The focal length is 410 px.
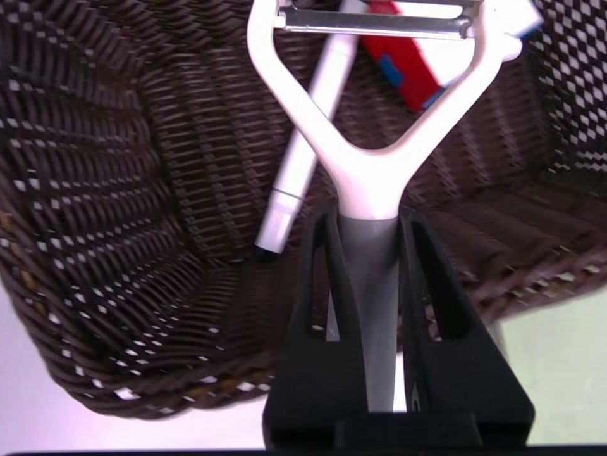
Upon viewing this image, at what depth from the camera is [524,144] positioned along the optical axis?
0.238 meters

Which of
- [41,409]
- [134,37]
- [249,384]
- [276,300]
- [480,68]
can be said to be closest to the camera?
[480,68]

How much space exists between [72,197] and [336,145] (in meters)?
0.119

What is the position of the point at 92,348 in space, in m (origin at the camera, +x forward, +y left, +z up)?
(0.159, 0.079, -0.045)

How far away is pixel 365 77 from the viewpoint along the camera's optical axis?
0.241 metres

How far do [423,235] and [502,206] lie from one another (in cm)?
10.8

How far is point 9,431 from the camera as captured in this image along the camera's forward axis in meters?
0.261

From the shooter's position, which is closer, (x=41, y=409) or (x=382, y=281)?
(x=382, y=281)

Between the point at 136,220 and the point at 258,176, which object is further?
the point at 258,176

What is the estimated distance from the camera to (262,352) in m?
0.155

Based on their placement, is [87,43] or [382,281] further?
[87,43]

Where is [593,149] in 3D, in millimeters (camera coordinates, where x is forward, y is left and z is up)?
(214, -162, 44)

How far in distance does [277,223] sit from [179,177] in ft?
0.227

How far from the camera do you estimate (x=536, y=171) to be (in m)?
0.237

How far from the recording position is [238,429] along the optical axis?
256 millimetres

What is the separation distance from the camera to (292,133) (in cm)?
24.3

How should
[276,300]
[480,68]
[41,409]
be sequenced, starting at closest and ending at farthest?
[480,68], [276,300], [41,409]

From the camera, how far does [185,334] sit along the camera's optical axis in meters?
0.186

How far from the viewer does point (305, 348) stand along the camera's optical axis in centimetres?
10.0

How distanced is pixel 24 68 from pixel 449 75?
17.8cm

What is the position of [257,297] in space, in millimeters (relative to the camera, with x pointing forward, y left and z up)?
(206, 23, -35)

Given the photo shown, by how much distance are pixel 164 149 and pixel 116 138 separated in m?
0.031

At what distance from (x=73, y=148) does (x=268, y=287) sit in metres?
0.109
